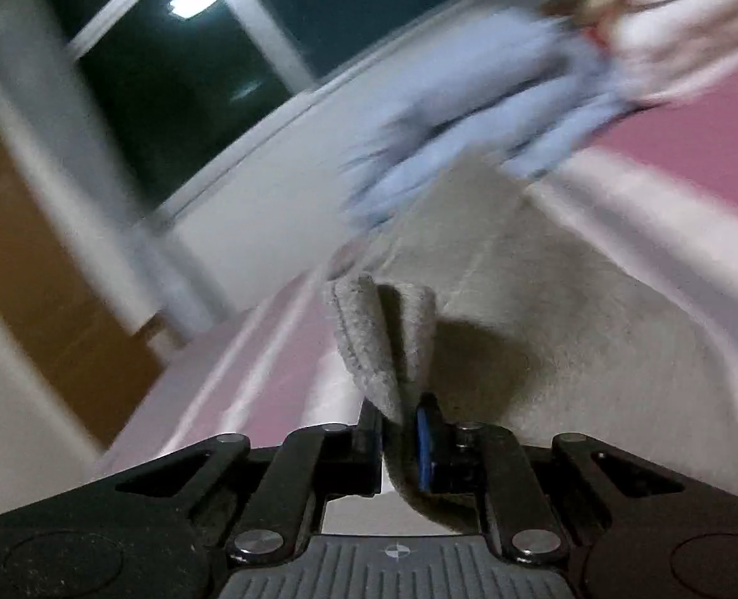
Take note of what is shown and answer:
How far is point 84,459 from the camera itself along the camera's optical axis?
7.200 ft

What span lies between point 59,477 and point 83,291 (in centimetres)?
105.4

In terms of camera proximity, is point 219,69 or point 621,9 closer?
point 621,9

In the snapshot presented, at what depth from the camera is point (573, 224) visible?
0.461 meters

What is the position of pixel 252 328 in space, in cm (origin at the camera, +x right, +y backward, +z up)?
(-25.4, -100.3, -6.3)

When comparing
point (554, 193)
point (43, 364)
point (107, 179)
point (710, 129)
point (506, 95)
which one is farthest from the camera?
point (43, 364)

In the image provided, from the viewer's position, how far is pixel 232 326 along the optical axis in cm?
117.7

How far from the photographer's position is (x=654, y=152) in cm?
47.5

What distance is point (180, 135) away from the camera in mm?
1732

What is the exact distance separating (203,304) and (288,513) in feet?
6.073

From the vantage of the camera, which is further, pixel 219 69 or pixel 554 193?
pixel 219 69

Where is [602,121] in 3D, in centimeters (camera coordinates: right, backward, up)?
(38.5, -67.4, 29.6)

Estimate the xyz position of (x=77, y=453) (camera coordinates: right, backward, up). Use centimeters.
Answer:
(-164.6, -218.0, -85.9)

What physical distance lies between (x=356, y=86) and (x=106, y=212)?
3.603 ft

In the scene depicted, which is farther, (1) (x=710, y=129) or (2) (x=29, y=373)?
(2) (x=29, y=373)

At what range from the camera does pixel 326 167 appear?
168.5 centimetres

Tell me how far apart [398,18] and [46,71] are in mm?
1453

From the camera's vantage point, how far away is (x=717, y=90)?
50.4cm

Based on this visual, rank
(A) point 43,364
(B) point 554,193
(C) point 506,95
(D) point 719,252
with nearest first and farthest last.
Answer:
(D) point 719,252 < (B) point 554,193 < (C) point 506,95 < (A) point 43,364

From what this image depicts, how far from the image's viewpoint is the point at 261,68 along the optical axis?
161.8 cm

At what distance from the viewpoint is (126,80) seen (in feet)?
5.444

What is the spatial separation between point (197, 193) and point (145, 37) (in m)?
0.736

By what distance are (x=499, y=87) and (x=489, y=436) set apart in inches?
29.30
